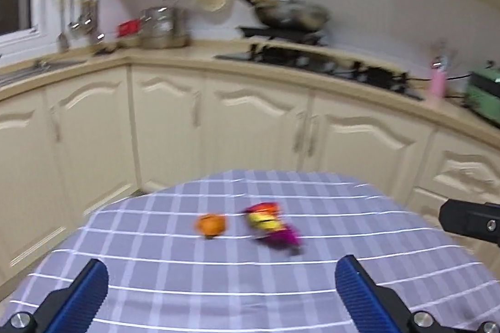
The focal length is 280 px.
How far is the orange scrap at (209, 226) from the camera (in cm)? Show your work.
Real size ≈ 3.5 cm
Endpoints: (194, 226), (226, 226)
Size in pixels = 226 - 194 = 32 px
Distance = focal length × real size / size in pixels = 280 × 3.5 / 32 = 30.6 cm
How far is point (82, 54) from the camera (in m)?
1.373
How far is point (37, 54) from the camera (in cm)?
120.9
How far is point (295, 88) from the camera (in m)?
0.833
